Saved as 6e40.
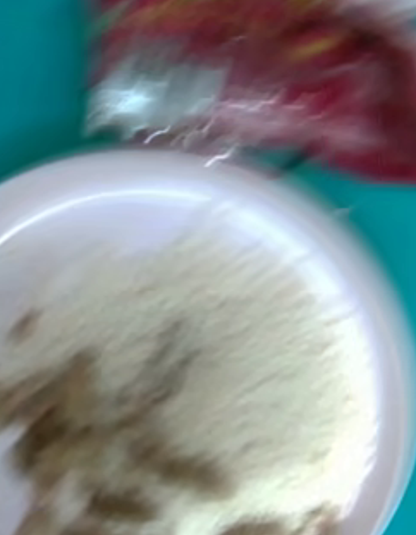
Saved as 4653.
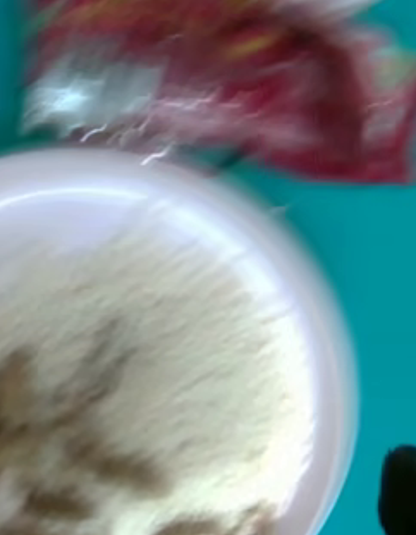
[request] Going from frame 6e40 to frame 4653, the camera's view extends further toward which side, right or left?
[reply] right
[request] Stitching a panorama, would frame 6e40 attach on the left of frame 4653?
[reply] yes
